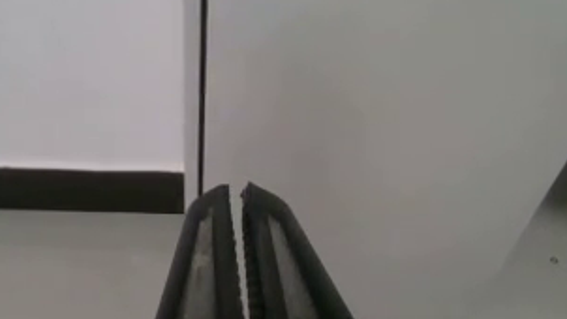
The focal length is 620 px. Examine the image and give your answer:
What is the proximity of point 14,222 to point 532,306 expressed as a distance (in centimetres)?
56.3

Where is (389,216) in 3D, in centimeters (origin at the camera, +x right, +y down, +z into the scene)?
(7.0, 4.0, 42.8)

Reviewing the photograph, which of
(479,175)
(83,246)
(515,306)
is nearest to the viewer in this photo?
(479,175)

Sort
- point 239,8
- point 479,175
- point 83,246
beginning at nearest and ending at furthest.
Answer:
point 239,8
point 479,175
point 83,246

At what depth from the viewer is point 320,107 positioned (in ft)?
1.18

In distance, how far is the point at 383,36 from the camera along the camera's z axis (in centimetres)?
33.6

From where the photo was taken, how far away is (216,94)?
13.65 inches

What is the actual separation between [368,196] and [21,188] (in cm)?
45.7

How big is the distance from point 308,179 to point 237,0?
13.0cm

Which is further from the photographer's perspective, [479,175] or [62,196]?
[62,196]

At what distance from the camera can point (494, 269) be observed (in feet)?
1.57

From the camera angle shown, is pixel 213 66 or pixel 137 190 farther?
pixel 137 190

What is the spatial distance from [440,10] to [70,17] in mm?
380

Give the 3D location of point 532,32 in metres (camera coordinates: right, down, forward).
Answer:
(0.124, -0.063, 0.343)

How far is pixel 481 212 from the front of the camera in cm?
43.5

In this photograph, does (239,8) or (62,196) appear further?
(62,196)

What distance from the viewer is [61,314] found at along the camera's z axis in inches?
24.71

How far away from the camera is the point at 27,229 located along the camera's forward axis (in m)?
0.69

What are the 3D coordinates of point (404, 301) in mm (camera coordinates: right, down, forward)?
(95, 114, 500)

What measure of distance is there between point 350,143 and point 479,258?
6.22 inches

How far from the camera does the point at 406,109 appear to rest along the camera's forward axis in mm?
369

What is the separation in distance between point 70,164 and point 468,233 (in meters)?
0.45

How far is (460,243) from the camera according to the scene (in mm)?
455
